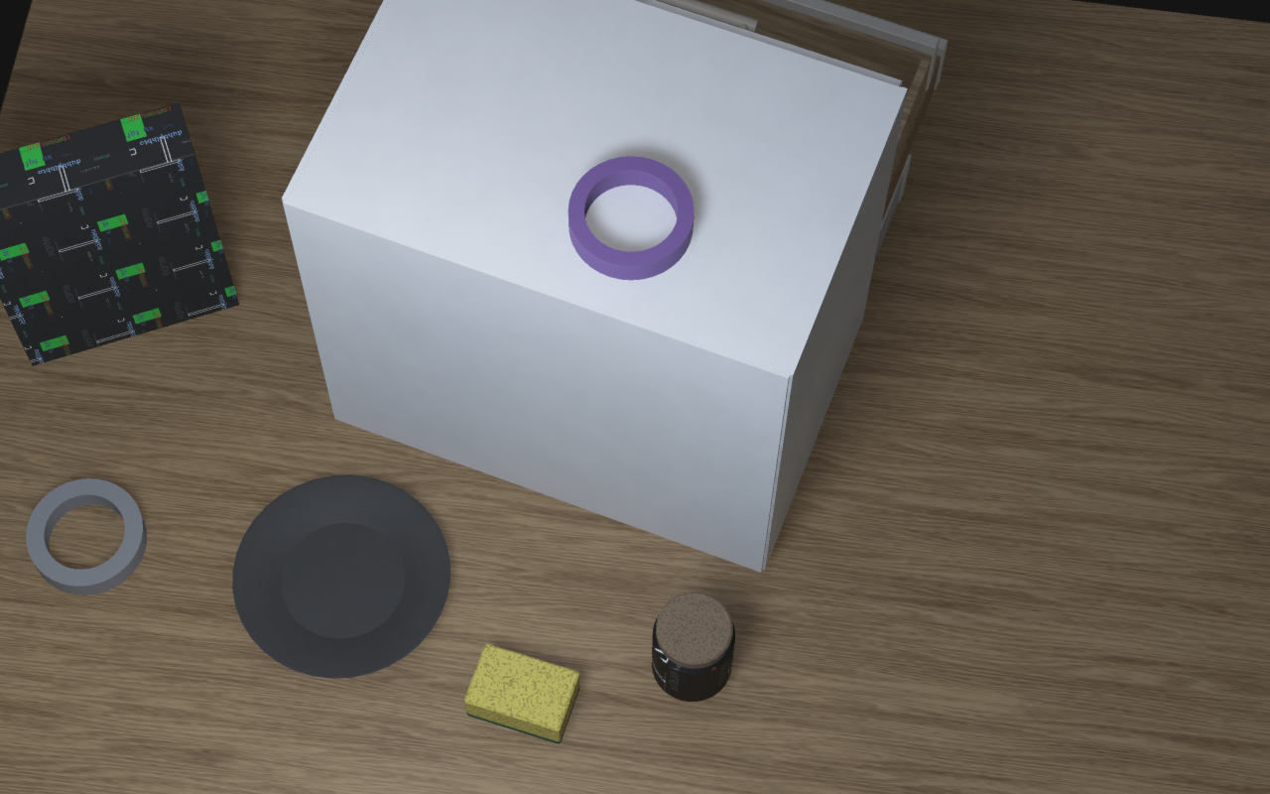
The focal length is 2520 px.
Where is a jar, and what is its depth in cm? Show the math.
Position in the image: (693, 647)
Edge pixels: (652, 647), (733, 647)
Apparent size = 733 - 652 = 81 px
Physical size ≈ 7.3 cm
Depth = focal length × physical size / apparent size = 2520 × 7.3 / 81 = 227.1 cm
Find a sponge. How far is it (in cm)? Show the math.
Position in the image: (522, 693)
Edge pixels: (473, 678), (571, 708)
Apparent size = √((571 - 473)² + (708 - 678)²) = 102 px
Physical size ≈ 9.5 cm
Depth = focal length × physical size / apparent size = 2520 × 9.5 / 102 = 234.7 cm
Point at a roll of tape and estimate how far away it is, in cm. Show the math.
Position in the image: (633, 176)
Edge pixels: (569, 217), (693, 217)
Apparent size = 693 - 569 = 124 px
Physical size ≈ 10.0 cm
Depth = focal length × physical size / apparent size = 2520 × 10.0 / 124 = 203.2 cm
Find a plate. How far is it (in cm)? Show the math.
Position in the image: (341, 577)
Edge pixels: (232, 577), (449, 577)
Apparent size = 449 - 232 = 217 px
Physical size ≈ 20.4 cm
Depth = focal length × physical size / apparent size = 2520 × 20.4 / 217 = 236.9 cm
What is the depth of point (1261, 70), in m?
2.63
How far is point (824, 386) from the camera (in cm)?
232.8
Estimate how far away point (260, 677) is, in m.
2.34
